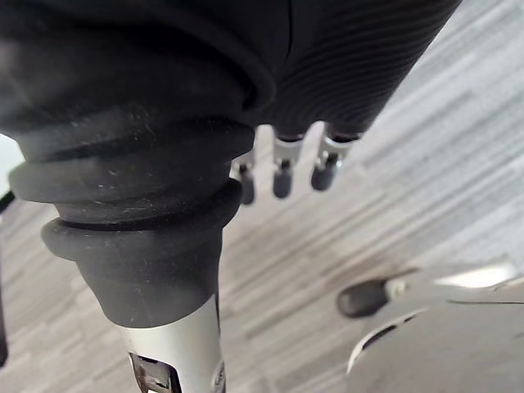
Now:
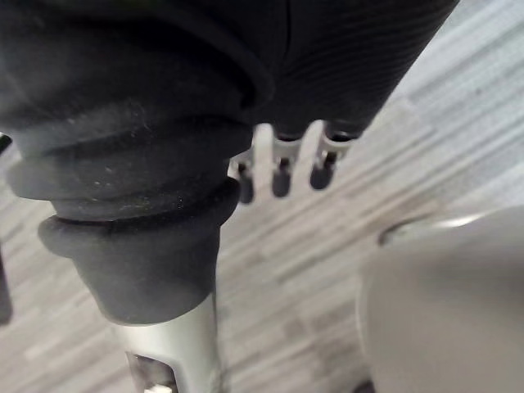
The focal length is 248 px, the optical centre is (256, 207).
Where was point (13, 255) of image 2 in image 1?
[12, 301]
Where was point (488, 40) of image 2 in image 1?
[434, 110]
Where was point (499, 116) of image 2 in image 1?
[446, 182]
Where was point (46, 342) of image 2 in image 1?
[35, 388]
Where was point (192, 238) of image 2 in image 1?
on the gripper
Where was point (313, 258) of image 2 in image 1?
[279, 315]
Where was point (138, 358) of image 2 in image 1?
on the gripper
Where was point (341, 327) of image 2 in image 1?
[304, 387]
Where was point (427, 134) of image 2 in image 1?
[379, 198]
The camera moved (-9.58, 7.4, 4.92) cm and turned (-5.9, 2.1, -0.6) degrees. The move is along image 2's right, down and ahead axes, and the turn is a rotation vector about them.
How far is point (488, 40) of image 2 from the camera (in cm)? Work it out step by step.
In image 1: (434, 110)
Lens distortion: too large to triangulate
Estimated depth ≈ 49.9 cm
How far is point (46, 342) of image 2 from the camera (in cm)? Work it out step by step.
In image 1: (35, 388)
Lens distortion: too large to triangulate
Estimated depth ≈ 71.4 cm
